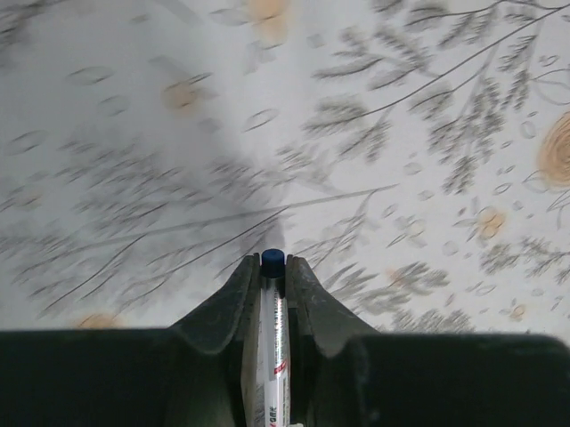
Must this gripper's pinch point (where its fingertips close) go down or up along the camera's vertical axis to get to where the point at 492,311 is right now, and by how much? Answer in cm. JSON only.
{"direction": "down", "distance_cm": 3.4}

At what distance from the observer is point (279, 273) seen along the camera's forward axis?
0.132 meters

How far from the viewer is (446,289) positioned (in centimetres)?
19.5

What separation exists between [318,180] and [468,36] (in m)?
0.079

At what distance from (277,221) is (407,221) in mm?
60

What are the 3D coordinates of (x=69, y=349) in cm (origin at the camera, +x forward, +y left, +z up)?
(3.2, 1.9, -1.2)

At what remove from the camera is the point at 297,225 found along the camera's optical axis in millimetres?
162

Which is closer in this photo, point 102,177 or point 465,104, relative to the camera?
point 102,177

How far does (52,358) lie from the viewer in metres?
0.032

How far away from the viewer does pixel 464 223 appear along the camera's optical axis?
0.181 meters

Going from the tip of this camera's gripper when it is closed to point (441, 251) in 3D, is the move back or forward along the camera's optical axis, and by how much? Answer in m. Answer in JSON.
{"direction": "forward", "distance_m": 0.036}

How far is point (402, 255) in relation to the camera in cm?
18.0

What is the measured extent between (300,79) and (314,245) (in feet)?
0.226

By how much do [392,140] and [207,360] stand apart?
13.4 centimetres

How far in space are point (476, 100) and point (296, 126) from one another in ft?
0.253

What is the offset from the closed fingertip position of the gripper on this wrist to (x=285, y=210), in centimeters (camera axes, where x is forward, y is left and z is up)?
(0.9, -0.3, 2.2)

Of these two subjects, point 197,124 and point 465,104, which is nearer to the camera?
point 197,124

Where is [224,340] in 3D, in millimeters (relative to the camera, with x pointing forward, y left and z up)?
(69, 11, -23)

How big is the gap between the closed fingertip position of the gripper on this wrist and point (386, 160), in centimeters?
6.3

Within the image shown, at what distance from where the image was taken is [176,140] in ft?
0.453

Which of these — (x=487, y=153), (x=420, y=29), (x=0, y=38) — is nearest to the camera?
(x=0, y=38)

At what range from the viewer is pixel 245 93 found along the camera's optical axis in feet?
0.450

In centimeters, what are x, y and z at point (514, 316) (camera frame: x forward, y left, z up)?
(21.5, -13.0, -5.8)

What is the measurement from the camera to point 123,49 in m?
0.123

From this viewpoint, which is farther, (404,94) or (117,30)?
(404,94)

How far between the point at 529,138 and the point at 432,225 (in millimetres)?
57

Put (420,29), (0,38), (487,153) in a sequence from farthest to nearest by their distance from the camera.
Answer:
(487,153), (420,29), (0,38)
